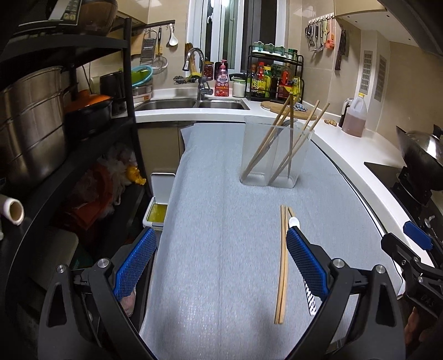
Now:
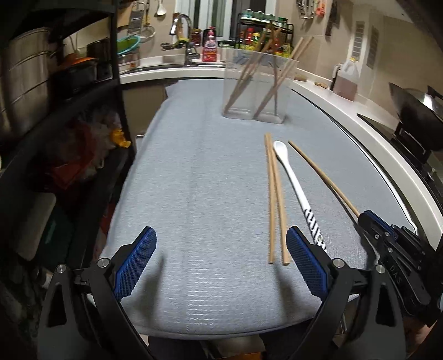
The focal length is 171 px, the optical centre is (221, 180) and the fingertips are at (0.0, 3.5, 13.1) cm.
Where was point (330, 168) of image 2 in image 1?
[336, 236]
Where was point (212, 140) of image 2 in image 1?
[233, 217]
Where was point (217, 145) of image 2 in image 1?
[237, 222]
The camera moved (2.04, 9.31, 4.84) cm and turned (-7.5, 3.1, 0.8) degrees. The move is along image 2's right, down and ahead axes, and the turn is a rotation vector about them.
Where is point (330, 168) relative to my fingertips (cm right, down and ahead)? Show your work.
Match in image 1: (336, 236)
Lens distortion: too large to triangulate
Depth ≈ 25.1 cm
Right of the camera ≈ 18.7 cm
Down from the camera ≈ -2.0 cm
Offset = (right, down, depth) - fingertips = (18.7, -2.0, 25.1) - (0.0, 3.5, 13.1) = (18.7, -5.5, 12.0) cm
Would the fingertips close on that exact spot? no
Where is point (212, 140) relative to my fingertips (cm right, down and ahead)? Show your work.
Match in image 1: (233, 217)
Lens distortion: small
With the camera's turn undone = (233, 217) rotated by (7.5, -3.1, -0.8) degrees = (224, 194)
Parallax in y = 194 - 140 = 54 px
Pixels from centre = 194 - 180 = 14 px
Depth = (focal length · move down - pixels from centre · move ahead) / parallax = (171 · 9.31 - 14 · 4.84) / 54 = (1592.01 - 67.76) / 54 = 1524.25 / 54 = 28.2 cm
Right of the camera = (x - centre x) · depth / focal length = (212 - 221) · 28.2 / 171 = -1.5 cm
Down from the camera = (y - centre y) · depth / focal length = (140 - 180) · 28.2 / 171 = -6.6 cm
Offset = (right, down, depth) - fingertips = (-1.5, -6.6, 28.2) - (0.0, 3.5, 13.1) = (-1.5, -10.1, 15.1) cm
Would the fingertips close on that exact spot? no
